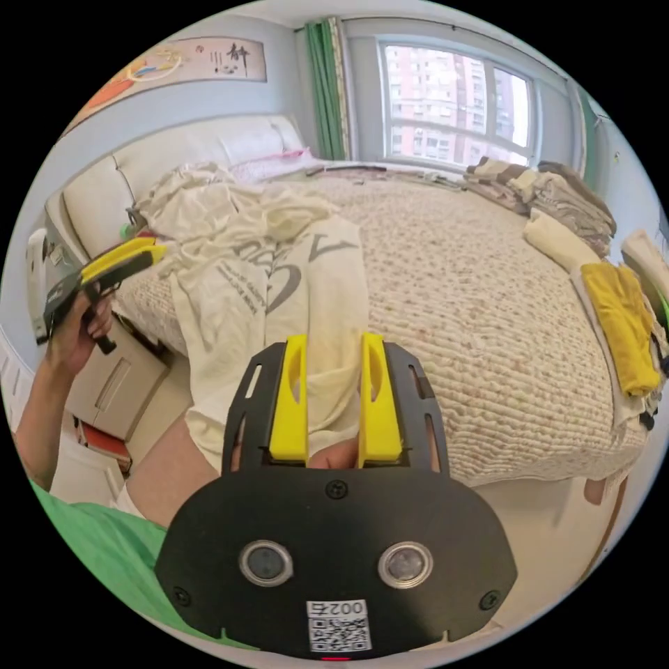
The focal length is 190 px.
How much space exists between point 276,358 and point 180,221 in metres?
0.641

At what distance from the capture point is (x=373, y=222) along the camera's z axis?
16.31 inches

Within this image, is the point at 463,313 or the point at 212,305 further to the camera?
the point at 212,305

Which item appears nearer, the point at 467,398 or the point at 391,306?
the point at 467,398

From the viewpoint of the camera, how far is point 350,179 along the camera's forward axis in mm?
846

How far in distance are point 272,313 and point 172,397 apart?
1.114 m

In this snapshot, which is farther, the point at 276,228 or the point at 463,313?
the point at 276,228

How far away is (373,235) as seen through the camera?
367 mm

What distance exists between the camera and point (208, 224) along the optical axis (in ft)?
1.355

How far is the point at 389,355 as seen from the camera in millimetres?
98

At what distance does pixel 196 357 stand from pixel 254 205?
0.441 metres

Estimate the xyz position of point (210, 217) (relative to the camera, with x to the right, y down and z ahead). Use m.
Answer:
(-0.353, -0.339, 0.417)

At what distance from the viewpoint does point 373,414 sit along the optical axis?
0.071 m

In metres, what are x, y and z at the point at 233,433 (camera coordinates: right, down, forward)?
(-0.039, 0.036, 0.063)

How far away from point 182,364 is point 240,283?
1067 millimetres

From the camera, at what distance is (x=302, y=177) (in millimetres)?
952

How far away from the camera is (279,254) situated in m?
0.343

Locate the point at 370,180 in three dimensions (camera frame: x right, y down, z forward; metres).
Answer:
(0.173, -0.813, 0.810)

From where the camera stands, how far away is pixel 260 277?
0.301 m

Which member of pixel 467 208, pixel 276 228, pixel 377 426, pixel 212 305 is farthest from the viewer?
pixel 467 208

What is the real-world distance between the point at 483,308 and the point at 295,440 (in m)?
0.274

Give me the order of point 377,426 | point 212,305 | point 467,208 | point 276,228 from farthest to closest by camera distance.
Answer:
point 467,208, point 276,228, point 212,305, point 377,426

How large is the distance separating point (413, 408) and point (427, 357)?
13.3 centimetres
